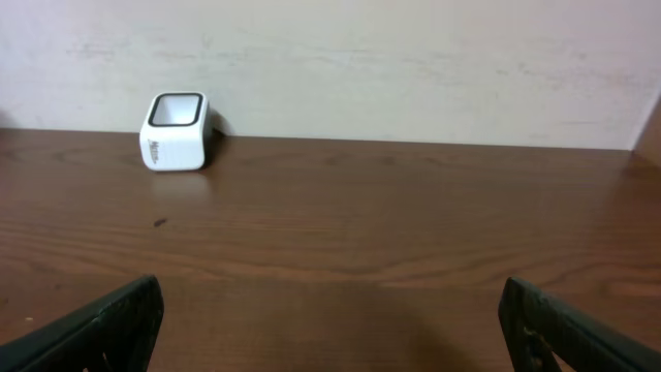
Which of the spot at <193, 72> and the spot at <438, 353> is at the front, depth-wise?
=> The spot at <438, 353>.
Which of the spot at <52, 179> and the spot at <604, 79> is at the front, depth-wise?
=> The spot at <52, 179>.
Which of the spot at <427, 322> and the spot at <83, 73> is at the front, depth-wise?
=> The spot at <427, 322>.
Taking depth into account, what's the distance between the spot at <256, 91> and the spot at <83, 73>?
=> 301mm.
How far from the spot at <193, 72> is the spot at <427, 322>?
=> 519mm.
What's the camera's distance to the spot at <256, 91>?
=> 577mm.
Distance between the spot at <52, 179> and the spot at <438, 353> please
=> 538mm.
